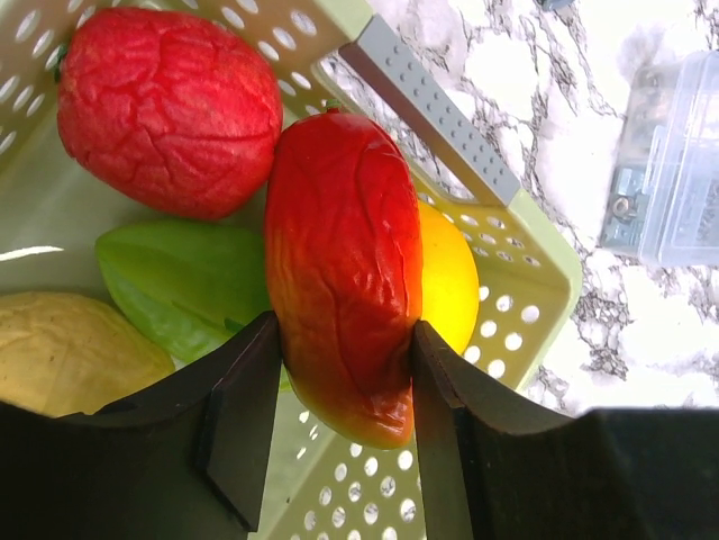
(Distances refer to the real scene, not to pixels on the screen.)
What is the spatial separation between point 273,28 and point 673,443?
0.148 metres

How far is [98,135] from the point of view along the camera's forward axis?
0.122m

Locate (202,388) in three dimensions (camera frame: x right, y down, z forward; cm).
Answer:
(-3.1, 2.2, 8.6)

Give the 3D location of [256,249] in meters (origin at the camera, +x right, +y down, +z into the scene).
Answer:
(-0.040, -0.010, 0.165)

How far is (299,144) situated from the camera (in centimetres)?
13.8

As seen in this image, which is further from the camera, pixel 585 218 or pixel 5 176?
pixel 585 218

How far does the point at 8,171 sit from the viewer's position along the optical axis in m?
0.152

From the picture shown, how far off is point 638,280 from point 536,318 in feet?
0.735

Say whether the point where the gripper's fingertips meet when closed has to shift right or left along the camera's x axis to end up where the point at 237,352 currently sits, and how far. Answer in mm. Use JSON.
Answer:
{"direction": "left", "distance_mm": 24}

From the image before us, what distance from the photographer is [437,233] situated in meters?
0.184

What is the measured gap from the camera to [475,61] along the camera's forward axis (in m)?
0.238

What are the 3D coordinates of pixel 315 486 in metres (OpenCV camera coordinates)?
(-0.026, 0.115, 0.239)

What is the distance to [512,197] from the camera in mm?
161

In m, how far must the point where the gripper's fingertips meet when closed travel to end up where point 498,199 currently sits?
0.073

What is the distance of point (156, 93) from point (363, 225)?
0.067m

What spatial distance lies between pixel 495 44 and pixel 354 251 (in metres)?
0.184

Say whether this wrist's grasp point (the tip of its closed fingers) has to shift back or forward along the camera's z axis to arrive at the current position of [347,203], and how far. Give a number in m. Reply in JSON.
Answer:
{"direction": "back", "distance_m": 0.022}

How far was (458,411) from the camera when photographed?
73 millimetres

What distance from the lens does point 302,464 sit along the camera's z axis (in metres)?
0.244

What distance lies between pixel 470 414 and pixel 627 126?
314 millimetres

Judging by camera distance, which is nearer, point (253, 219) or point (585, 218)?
point (253, 219)

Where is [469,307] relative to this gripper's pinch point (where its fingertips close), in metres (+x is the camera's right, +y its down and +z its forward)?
(0.053, -0.005, 0.043)

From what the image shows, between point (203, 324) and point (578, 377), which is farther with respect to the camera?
point (578, 377)

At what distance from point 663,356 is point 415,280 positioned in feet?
1.289

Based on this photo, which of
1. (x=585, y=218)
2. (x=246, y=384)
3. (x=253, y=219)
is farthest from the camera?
(x=585, y=218)

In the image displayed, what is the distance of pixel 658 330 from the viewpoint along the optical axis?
1.298 feet

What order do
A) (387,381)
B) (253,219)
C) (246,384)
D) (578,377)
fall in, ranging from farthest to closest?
1. (578,377)
2. (253,219)
3. (387,381)
4. (246,384)
